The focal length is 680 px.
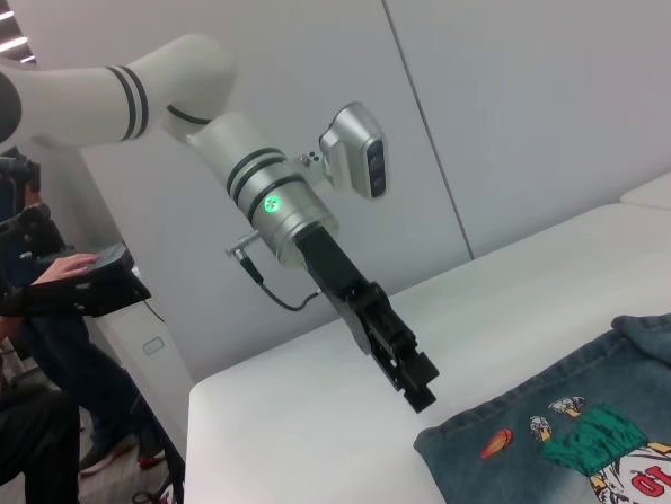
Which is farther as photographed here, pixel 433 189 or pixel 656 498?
pixel 433 189

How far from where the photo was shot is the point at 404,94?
839 mm

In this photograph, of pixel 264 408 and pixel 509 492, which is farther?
pixel 264 408

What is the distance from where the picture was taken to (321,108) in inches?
32.60

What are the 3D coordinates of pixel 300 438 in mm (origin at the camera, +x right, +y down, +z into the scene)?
(-31, 165, 607)

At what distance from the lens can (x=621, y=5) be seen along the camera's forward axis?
85.7cm

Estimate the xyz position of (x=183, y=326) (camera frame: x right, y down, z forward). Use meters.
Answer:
(-0.191, 0.093, 0.862)

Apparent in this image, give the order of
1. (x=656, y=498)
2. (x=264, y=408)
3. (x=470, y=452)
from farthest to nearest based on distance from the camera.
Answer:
(x=264, y=408) → (x=470, y=452) → (x=656, y=498)

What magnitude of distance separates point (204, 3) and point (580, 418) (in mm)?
595

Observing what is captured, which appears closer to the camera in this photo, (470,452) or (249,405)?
(470,452)

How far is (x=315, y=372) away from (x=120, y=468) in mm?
1564

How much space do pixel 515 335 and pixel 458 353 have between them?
56mm

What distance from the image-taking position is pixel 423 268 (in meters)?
0.895

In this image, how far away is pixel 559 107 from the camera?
34.40 inches

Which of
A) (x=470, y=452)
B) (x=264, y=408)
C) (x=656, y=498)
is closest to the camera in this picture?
(x=656, y=498)

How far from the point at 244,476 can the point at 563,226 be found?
53.2 cm

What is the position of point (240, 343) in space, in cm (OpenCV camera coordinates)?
(-12.1, 11.7, 87.8)

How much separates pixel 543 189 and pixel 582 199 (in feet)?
0.189

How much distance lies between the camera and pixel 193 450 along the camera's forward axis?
674 mm

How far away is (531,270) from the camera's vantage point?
30.70 inches

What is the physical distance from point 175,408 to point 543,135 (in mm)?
924

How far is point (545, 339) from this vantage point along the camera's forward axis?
60.3cm

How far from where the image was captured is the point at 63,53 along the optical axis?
0.772 meters
